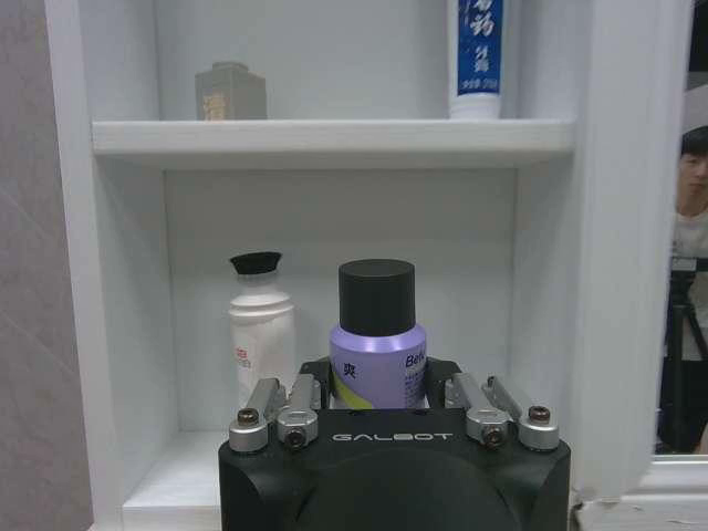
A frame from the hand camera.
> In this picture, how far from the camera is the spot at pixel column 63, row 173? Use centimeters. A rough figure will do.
That's 24 cm.
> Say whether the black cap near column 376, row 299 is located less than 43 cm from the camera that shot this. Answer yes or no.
Yes
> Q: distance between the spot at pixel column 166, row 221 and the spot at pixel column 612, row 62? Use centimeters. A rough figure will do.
Estimated: 31 cm.
